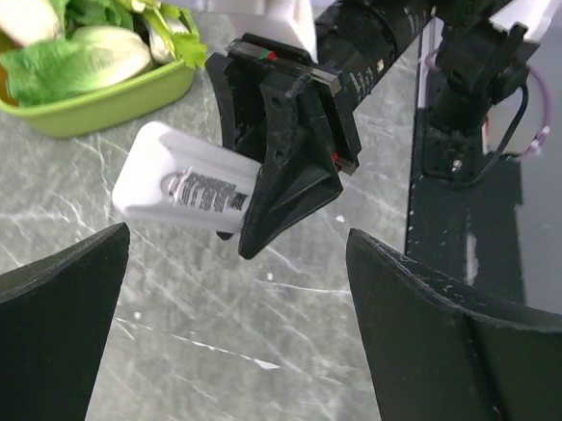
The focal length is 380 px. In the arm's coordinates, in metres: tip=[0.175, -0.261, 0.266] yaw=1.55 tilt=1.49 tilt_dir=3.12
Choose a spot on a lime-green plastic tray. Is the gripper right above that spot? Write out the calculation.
Lime-green plastic tray: at (93, 112)
Where the gripper would land: (265, 364)
Error right in the picture ≈ -0.213 m
Error up in the picture ≈ 0.287 m
Picture right, in the arm's axes = (cos(yaw), sin(yaw)) = (cos(1.55), sin(1.55)) = (0.021, 1.000)
Picture up, in the arm's axes = (-sin(yaw), cos(yaw)) = (-1.000, 0.021)
Move = error right × picture right + error up × picture up = -0.213 × (0.021, 1.000) + 0.287 × (-1.000, 0.021) = (-0.291, -0.207) m
Goal = tip + move = (0.175, -0.261) + (-0.291, -0.207) = (-0.116, -0.468) m
Length of the move = √((-0.291)² + (-0.207)²) = 0.357 m
Lined up (within 0.02 m)? 0.357 ≥ 0.02, so no
